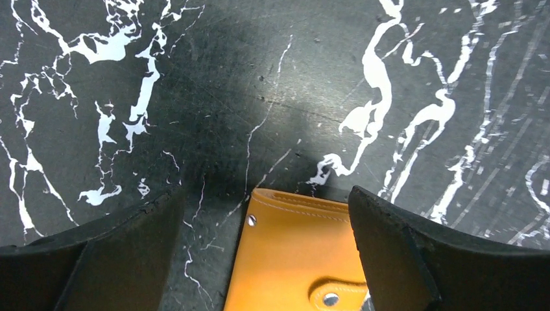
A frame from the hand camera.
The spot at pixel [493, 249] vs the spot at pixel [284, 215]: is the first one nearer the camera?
Yes.
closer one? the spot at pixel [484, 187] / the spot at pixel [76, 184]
spot at pixel [76, 184]
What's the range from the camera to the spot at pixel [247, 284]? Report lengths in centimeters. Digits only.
16.2
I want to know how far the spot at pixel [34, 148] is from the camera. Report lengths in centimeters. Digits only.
14.3
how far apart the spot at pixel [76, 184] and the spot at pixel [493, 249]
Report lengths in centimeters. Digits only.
17.9
